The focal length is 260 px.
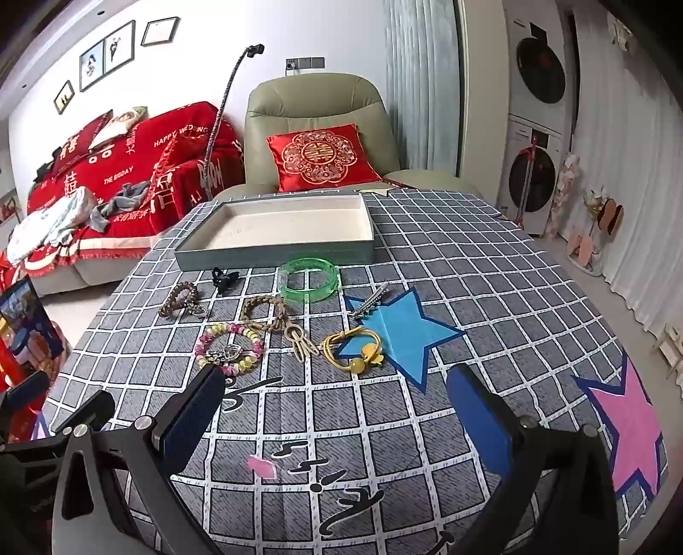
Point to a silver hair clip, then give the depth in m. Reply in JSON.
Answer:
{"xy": [369, 301], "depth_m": 0.277}

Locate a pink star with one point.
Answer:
(632, 427)

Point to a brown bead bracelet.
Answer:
[182,299]

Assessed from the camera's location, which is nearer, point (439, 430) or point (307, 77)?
point (439, 430)

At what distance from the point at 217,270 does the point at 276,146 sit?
93.6 cm

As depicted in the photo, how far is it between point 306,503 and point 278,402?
0.280 feet

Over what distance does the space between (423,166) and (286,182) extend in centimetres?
69.1

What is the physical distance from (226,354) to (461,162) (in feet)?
4.048

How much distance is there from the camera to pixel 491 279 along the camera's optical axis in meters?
0.312

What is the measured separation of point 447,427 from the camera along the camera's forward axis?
0.549 feet

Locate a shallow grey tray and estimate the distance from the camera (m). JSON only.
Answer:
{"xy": [273, 258], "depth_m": 0.340}

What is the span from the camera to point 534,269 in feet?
1.078

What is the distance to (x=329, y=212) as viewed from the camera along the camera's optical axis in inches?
19.23

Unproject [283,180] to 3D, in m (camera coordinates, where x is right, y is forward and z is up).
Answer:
(-0.204, 0.968, 0.442)

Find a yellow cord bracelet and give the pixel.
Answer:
(357, 348)

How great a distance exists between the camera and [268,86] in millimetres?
1020

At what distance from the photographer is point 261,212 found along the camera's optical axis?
0.506 m

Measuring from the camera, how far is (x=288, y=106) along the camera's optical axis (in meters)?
1.057

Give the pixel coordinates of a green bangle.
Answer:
(310, 280)

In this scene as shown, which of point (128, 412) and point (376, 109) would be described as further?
point (376, 109)

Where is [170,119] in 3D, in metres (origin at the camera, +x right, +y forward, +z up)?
(-1.044, 1.159, 1.096)

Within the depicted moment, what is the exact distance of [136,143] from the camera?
1.164 m

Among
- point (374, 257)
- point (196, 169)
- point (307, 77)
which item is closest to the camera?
point (374, 257)
